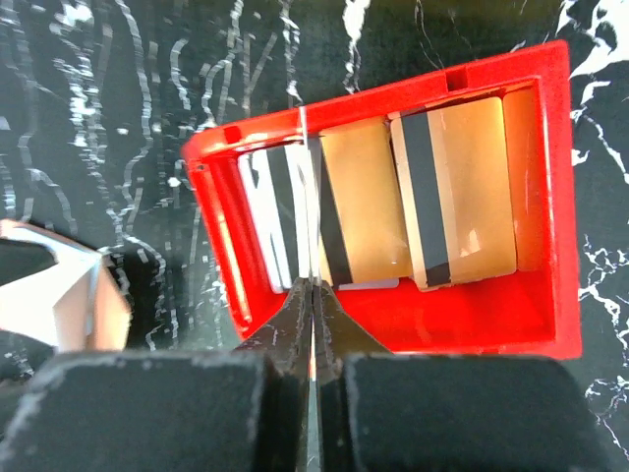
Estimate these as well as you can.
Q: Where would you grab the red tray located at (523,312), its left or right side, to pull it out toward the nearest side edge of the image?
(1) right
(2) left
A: 1
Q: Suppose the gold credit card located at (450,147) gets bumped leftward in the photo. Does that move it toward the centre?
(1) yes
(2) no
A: 1
